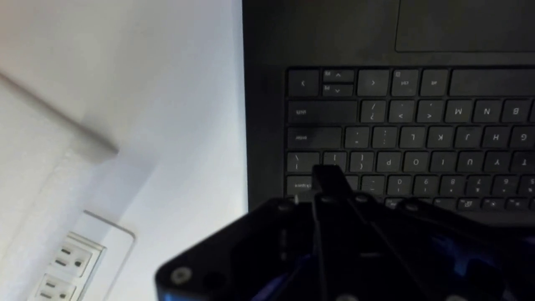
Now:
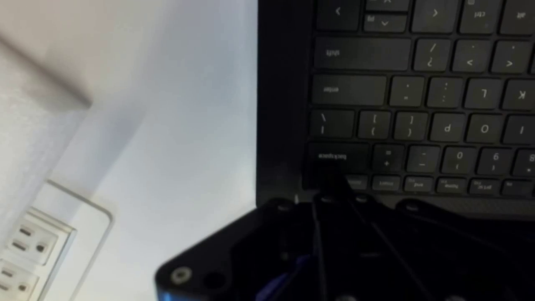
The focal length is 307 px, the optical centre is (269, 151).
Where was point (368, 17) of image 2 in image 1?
[325, 87]
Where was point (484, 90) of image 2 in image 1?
[413, 135]
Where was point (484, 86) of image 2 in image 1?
[413, 132]
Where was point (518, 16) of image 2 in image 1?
[432, 83]
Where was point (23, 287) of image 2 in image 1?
[63, 295]
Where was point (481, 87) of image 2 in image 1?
[411, 133]
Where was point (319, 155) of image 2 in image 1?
[295, 185]
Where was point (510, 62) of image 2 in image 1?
[429, 115]
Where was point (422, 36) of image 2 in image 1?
[365, 98]
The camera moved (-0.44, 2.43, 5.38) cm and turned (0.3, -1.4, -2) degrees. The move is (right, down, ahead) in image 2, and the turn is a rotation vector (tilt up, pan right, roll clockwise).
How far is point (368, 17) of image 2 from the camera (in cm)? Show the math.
Same point in image 1: (325, 87)
Lens distortion: small
Without the rotation = (325, 87) rotated by (-0.3, 1.4, 2) degrees = (335, 90)
Parallax in y = 90 - 17 = 73 px
Pixels from centre = 90 - 151 = -61 px
Depth = (focal length * move down - pixels from centre * move ahead) / parallax = (307 * 2.43 - (-61) * 5.38) / 73 = (746.01 - (-328.18)) / 73 = 1074.19 / 73 = 14.7 cm
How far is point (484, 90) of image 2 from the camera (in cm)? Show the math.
Same point in image 1: (413, 135)
Lens distortion: small
Without the rotation = (413, 135) rotated by (-0.3, 1.4, 2) degrees = (423, 142)
Parallax in x = 423 - 484 = -61 px
Pixels from centre = 423 - 269 = 154 px
Depth = (focal length * move right - pixels from centre * move ahead) / parallax = (307 * (-0.44) - 154 * 5.38) / (-61) = (-135.08 - 828.52) / (-61) = -963.6 / (-61) = 15.8 cm
